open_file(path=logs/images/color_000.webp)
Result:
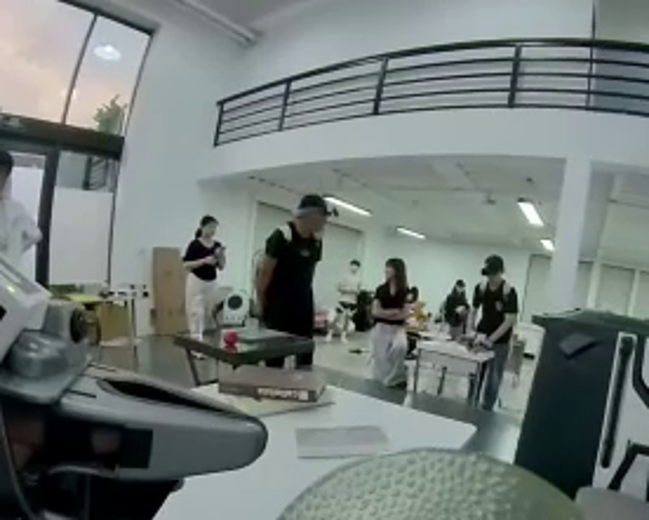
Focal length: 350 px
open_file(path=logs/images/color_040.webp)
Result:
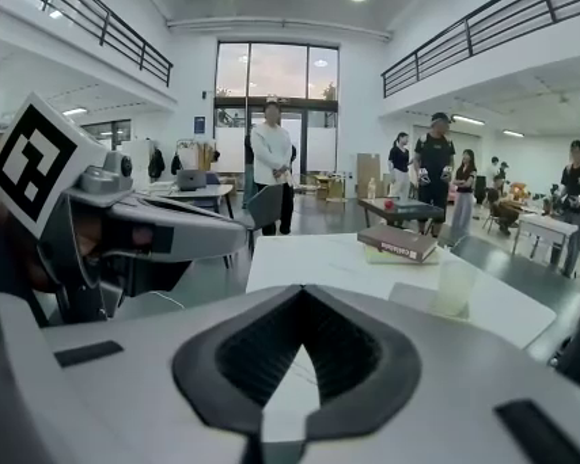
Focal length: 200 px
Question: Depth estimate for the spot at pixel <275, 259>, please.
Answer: Roughly 0.67 m.

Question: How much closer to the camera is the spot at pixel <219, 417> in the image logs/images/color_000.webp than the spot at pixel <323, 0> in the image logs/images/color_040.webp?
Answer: 3.02 m.

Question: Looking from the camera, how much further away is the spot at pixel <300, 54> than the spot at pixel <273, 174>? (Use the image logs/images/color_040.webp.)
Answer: Roughly 2.20 m.

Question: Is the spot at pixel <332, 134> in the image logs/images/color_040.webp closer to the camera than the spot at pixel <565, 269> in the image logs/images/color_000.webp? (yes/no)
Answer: No.

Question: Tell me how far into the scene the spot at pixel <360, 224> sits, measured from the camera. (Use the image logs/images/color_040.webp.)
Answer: Roughly 3.72 m.

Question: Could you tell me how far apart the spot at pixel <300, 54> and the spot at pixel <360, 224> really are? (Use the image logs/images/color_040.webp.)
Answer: Roughly 5.38 m.

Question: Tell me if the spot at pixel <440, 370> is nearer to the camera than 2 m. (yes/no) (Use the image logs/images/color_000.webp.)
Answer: No.

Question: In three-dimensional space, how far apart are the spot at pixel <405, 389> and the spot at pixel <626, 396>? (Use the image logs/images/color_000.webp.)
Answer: Roughly 2.82 m.

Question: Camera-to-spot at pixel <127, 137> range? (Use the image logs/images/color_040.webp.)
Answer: Roughly 5.16 m.

